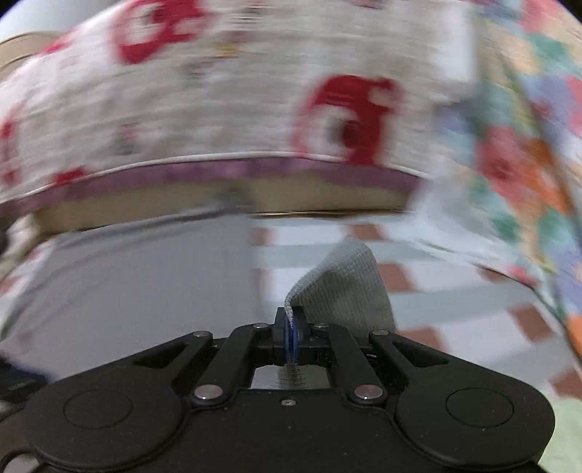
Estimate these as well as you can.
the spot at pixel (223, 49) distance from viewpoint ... 376 millimetres.
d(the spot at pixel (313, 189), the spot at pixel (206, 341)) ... 486 millimetres.
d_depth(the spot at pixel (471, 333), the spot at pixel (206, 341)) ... 154 millimetres.
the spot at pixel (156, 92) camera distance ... 410 millimetres.
